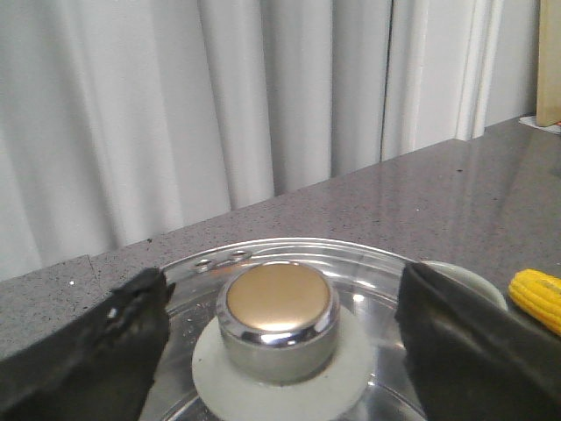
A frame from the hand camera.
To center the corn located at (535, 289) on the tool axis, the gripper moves 22.9 centimetres to the right and 14.5 centimetres down.
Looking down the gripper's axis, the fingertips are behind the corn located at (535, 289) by 23.3 centimetres.
